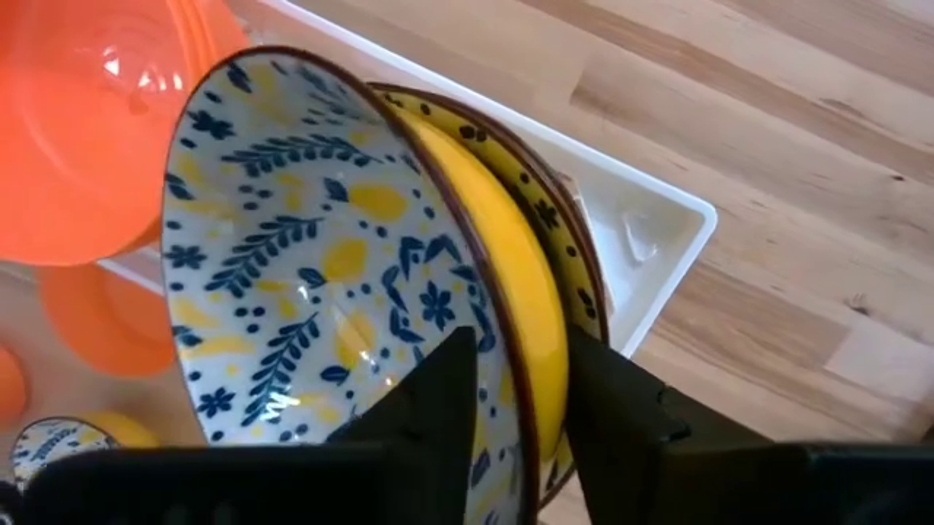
The gripper tips — how far from the top orange bowl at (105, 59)? -> About 0.183 m straight-line.
